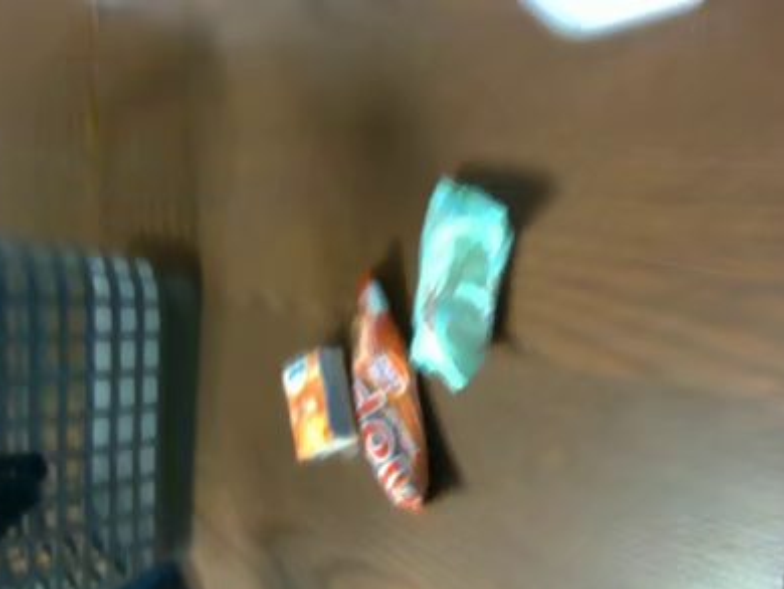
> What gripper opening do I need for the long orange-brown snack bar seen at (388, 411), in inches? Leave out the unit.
1.8
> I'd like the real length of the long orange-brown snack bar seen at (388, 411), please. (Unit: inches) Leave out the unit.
6.1
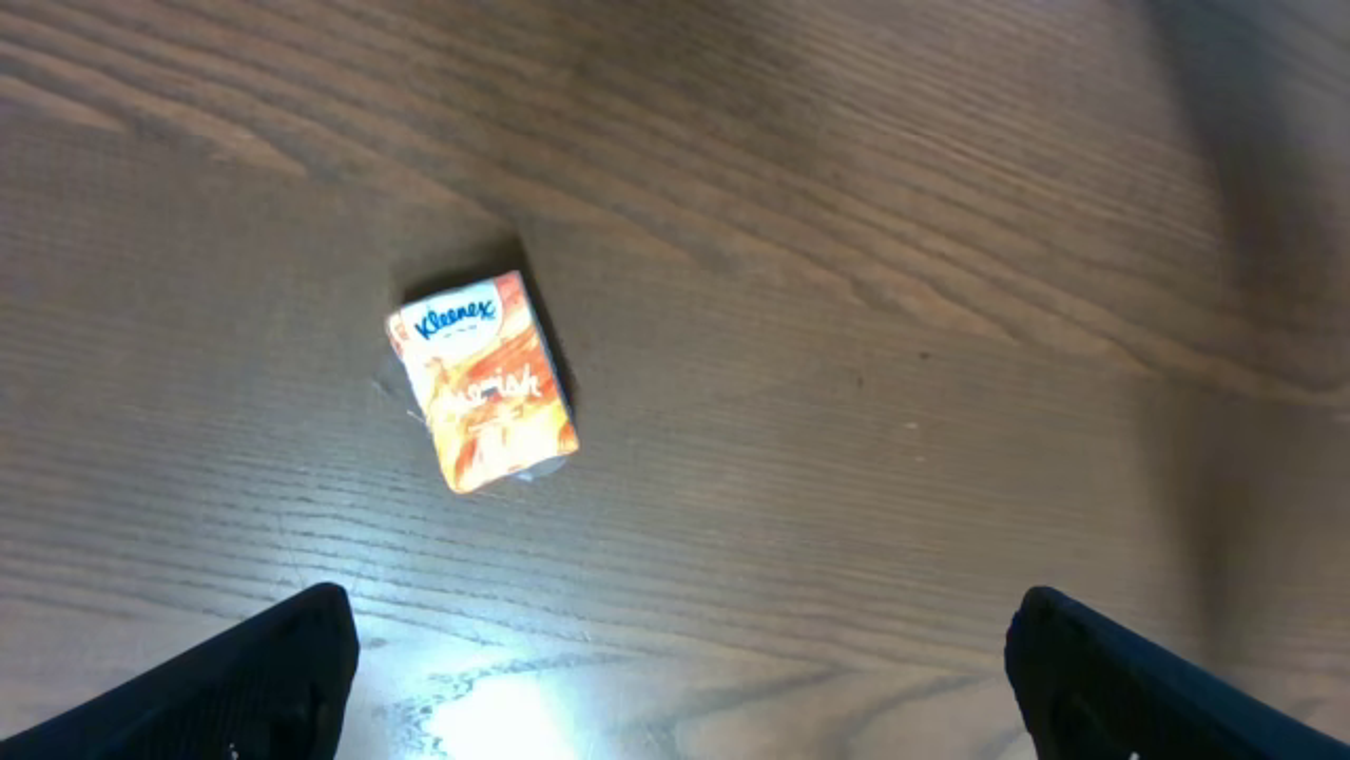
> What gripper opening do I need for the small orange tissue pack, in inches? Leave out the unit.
2.0
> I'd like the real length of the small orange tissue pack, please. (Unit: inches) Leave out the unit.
2.9
